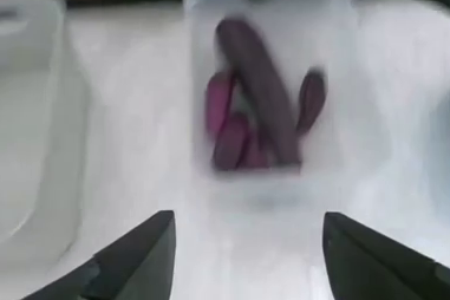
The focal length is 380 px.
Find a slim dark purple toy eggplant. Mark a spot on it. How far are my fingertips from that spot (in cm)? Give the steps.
Where the fingertips would meet: at (253, 224), depth ~ 10.9 cm
Slim dark purple toy eggplant: at (242, 46), depth ~ 29.8 cm
Forward = object depth - fingertip depth = 29.8 - 10.9 = 18.9 cm
Right of the fingertips ~ 1.0 cm
Down from the fingertips ~ -10.6 cm
Straight-line distance = sqrt(forward**2 + right**2 + down**2) = sqrt(18.9**2 + 1.0**2 + (-10.6)**2) = 21.7 cm
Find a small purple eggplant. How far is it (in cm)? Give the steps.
Location: (313, 92)
Edge pixels: (310, 128), (315, 68)
Size in pixels = sqrt((315 - 310)**2 + (128 - 68)**2) = 60 px
True size ~ 5.1 cm
Distance = focal length * true size / size in pixels = 380 * 5.1 / 60 = 32.3 cm
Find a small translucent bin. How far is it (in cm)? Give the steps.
Location: (302, 17)
Edge pixels: (194, 88), (363, 78)
Size in pixels = sqrt((363 - 194)**2 + (88 - 78)**2) = 169 px
True size ~ 14.8 cm
Distance = focal length * true size / size in pixels = 380 * 14.8 / 169 = 33.3 cm
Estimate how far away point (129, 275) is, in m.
0.067
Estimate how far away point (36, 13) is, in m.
0.291
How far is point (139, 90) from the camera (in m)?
0.339
